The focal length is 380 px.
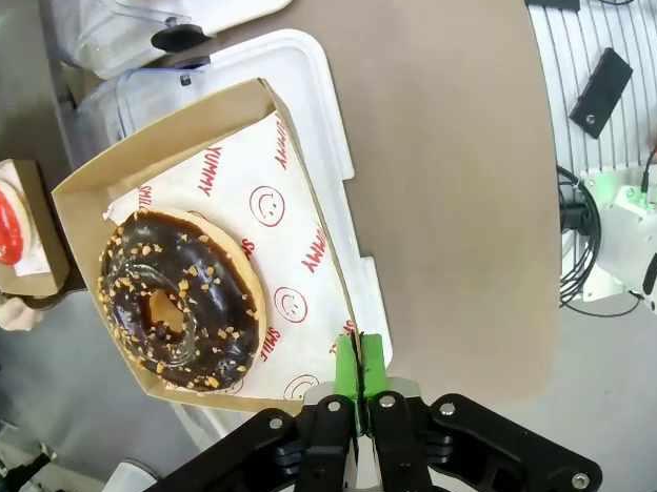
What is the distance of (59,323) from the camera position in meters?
1.902

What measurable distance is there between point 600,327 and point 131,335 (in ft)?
4.927

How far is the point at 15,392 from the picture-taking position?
2457 mm

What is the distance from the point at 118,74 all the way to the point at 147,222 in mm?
392

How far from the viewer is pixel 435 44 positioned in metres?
0.371

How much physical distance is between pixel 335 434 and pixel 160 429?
255.3cm

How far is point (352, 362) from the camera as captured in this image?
0.426 feet

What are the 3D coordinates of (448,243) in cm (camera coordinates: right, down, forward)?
(14.7, -0.3, 45.5)

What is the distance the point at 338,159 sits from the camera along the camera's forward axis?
41.3 centimetres

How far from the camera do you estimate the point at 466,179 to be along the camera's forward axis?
0.422 m

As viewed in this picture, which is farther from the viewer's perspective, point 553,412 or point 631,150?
point 553,412

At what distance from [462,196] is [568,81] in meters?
0.296

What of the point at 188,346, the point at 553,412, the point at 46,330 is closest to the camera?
the point at 188,346

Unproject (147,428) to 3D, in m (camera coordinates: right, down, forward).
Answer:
(-1.196, 1.211, 2.135)

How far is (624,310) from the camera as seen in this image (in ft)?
1.933

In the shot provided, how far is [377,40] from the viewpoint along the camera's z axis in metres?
0.379

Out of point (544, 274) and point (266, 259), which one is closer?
point (266, 259)

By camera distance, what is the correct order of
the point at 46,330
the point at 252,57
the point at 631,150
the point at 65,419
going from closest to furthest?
the point at 252,57, the point at 631,150, the point at 46,330, the point at 65,419

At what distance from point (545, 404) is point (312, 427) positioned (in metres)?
1.651

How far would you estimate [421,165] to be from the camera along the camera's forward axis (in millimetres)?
425

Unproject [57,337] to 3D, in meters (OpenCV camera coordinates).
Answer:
(-1.739, 0.589, 1.966)

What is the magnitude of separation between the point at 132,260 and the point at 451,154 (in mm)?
362

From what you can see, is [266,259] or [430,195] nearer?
[266,259]
